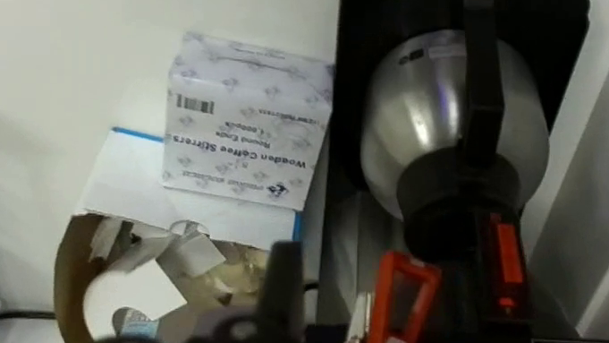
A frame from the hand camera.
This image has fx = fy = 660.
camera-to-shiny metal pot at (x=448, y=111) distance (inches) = 20.2
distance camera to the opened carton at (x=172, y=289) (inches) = 28.7
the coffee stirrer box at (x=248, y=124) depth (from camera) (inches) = 23.7
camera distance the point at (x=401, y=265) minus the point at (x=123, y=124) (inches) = -16.9
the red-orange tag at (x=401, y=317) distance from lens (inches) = 11.1
